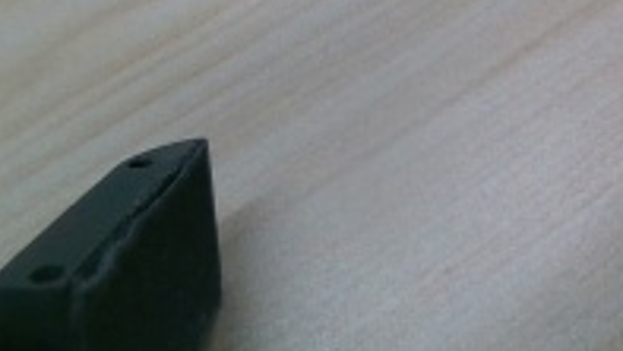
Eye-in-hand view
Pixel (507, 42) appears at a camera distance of 0.120 meters.
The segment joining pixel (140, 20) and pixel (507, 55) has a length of 0.068 meters.
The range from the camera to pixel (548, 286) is 0.101 meters.
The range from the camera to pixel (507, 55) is 0.119 meters.
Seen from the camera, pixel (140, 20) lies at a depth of 0.132 meters.
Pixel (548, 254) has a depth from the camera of 0.103 meters.
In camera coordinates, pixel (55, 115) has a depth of 0.125 meters.
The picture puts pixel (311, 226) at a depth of 0.110 meters.
